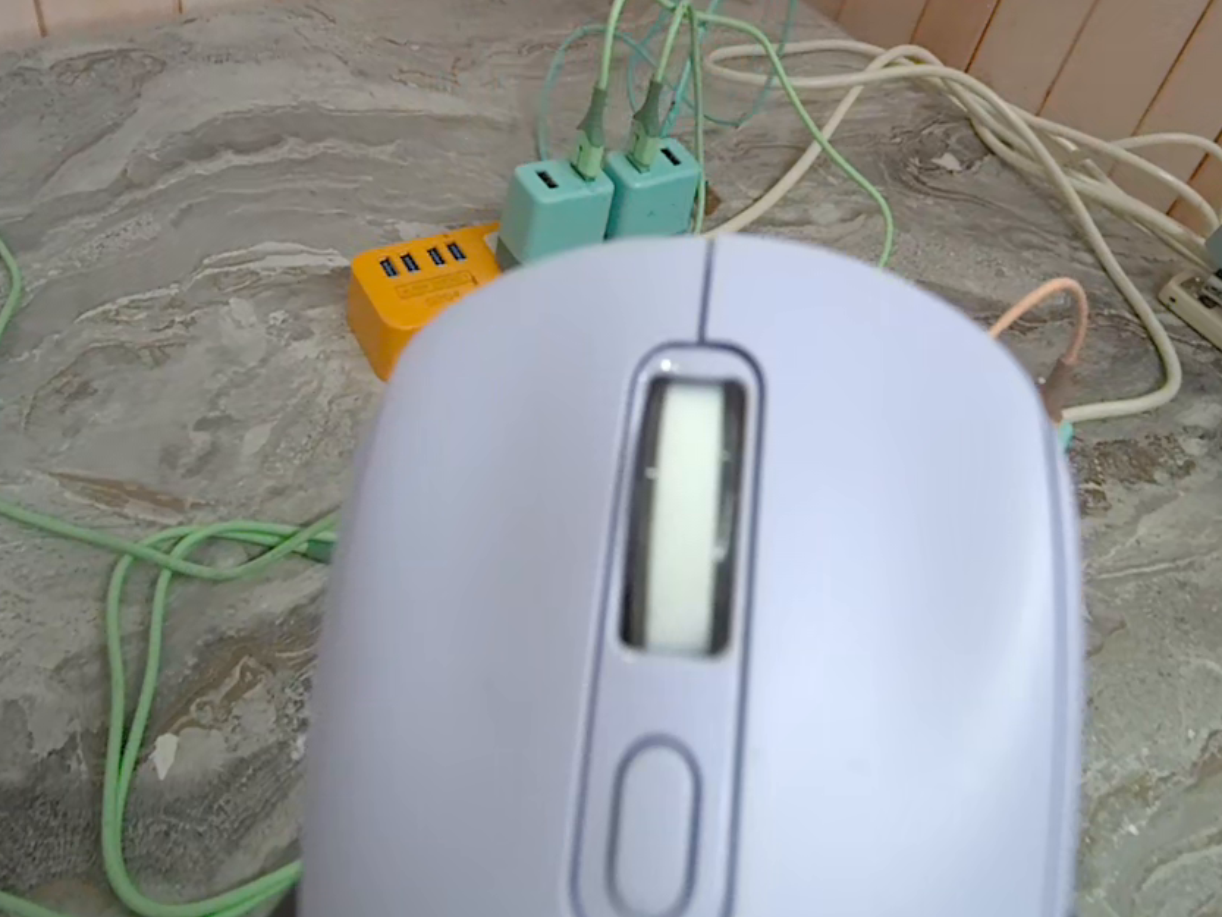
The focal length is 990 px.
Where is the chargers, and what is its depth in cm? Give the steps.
Pixel: (558, 213)
Opposite edges: (500, 212), (611, 212)
Size in pixels = 611 - 500 = 111 px
Physical size: about 4.5 cm
Depth = focal length * physical size / size in pixels = 990 * 4.5 / 111 = 40.1 cm
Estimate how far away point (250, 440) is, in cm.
37.3
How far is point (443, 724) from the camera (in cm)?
6.2
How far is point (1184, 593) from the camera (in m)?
0.43
